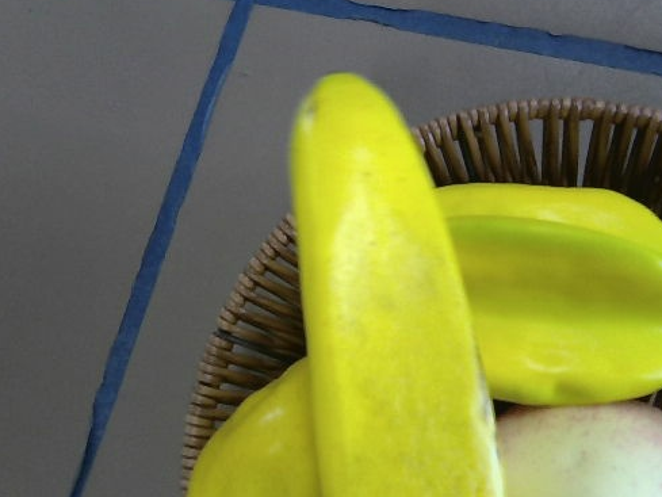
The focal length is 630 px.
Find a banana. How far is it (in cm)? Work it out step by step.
Position in the image: (412, 481)
Opposite edges: (307, 341), (470, 324)
Apparent size = √((470 − 307)² + (341 − 324)²) = 164 px
Actual size ≈ 3.3 cm
Distance = focal length × actual size ÷ apparent size = 630 × 3.3 ÷ 164 = 12.7 cm
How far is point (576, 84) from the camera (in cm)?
24.2
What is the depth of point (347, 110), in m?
0.144
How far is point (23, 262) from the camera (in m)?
0.285
